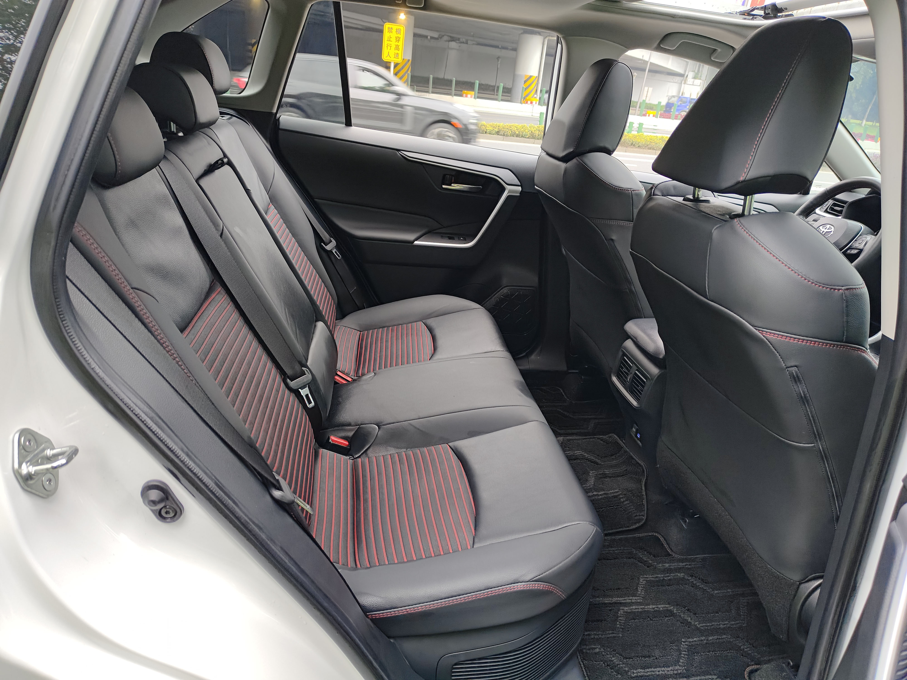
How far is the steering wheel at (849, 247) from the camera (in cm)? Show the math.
Edges: (800, 206), (879, 330)
True span: about 43.2 cm
Apparent span = sqrt((879 - 800)^2 + (330 - 206)^2) = 147 px
Focal length: about 630 px
Distance from the camera = focal length * true span / apparent span = 630 * 43.2 / 147 = 185.1 cm
